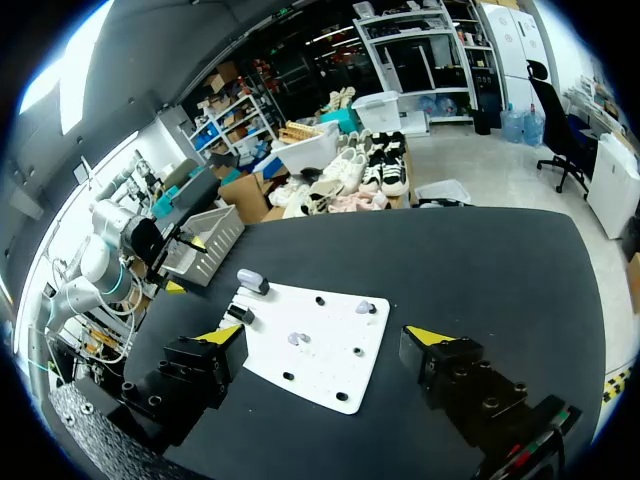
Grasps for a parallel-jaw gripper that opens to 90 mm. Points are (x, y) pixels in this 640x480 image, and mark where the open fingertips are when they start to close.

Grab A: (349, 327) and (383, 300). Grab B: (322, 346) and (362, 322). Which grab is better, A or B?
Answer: A

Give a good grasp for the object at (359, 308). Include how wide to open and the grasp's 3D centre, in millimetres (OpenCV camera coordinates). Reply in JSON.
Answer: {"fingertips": [[355, 320], [376, 306]], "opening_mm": 33, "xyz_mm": [54, 81, 262]}

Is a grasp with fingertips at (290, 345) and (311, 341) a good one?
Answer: Yes

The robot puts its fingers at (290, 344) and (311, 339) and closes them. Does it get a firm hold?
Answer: Yes

